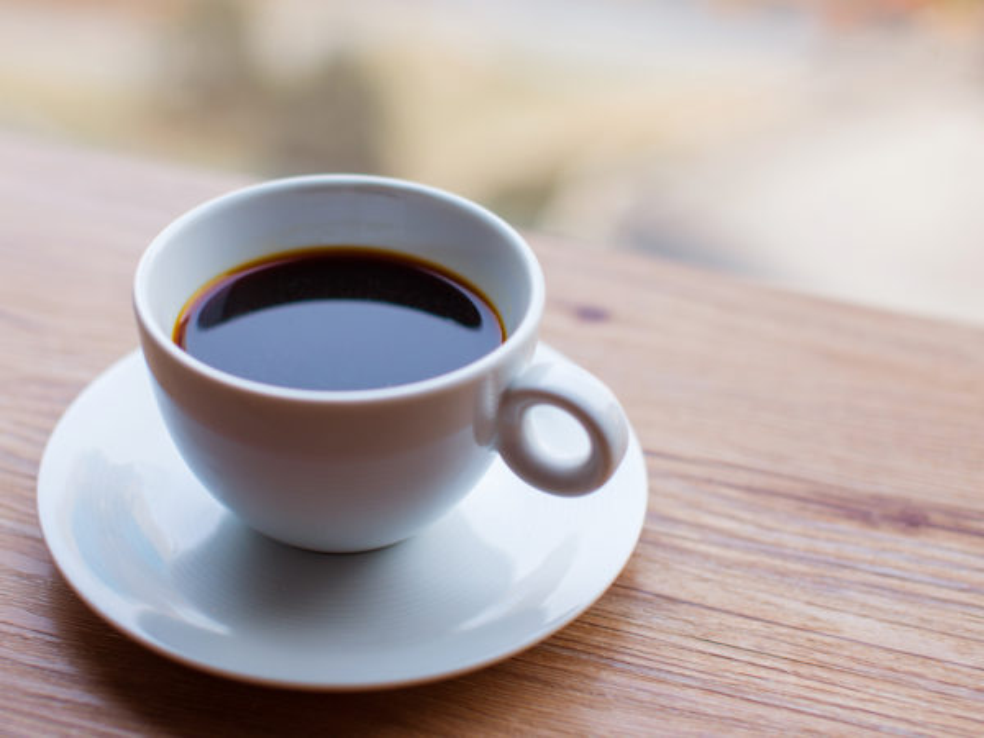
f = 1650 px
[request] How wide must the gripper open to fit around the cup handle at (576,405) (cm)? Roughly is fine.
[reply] 3 centimeters
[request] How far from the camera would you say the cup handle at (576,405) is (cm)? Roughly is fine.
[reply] 36 centimeters
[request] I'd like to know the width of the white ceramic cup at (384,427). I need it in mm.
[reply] 83 millimeters
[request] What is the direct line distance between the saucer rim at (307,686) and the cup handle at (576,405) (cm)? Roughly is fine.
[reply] 8 centimeters
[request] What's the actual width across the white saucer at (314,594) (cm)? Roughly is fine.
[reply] 13 centimeters
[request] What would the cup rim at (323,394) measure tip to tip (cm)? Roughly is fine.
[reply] 9 centimeters
